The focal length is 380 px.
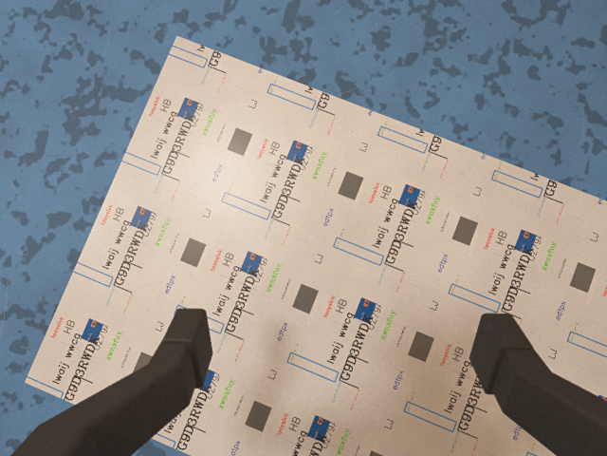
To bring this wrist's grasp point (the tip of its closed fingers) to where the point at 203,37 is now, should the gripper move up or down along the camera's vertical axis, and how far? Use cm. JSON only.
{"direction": "up", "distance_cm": 14.6}

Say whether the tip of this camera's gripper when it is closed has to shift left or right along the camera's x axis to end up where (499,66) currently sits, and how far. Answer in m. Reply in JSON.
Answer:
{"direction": "right", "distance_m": 0.097}

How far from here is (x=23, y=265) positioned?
210mm

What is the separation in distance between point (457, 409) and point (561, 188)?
5.19 inches

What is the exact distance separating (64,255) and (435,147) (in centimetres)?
21.4

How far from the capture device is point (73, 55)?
0.218 metres

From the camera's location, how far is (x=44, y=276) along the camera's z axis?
0.209m

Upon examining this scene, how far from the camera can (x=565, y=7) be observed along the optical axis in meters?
0.213

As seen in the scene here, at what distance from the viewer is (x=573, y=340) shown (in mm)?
200

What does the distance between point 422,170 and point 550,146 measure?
7.2 centimetres

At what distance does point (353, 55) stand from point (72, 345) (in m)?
0.224

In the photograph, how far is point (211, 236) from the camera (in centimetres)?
20.9

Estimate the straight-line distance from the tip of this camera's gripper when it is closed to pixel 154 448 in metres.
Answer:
0.143

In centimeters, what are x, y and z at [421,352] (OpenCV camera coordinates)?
(6.3, 6.7, 20.2)

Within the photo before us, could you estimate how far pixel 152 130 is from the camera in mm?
214

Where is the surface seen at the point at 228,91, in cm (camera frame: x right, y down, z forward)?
(-4.3, -7.7, 21.4)

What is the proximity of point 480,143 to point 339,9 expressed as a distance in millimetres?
111

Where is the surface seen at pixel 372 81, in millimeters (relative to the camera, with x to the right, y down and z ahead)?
(39, -83, 213)

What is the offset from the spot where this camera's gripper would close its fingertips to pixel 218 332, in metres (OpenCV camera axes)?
(-0.059, 0.020, 0.075)

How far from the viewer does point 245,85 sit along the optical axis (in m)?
0.214

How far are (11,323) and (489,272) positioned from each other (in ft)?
0.863

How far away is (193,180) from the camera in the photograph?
0.211 meters
